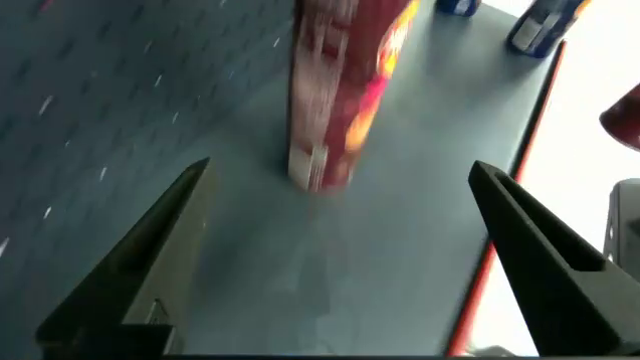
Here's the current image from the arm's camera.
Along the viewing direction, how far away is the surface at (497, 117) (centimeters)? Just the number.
39
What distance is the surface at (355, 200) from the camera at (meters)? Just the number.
0.31
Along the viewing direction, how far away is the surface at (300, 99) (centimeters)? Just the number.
23
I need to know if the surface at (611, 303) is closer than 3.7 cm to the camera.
no
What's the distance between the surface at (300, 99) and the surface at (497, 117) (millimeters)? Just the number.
277
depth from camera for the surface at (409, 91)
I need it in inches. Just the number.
16
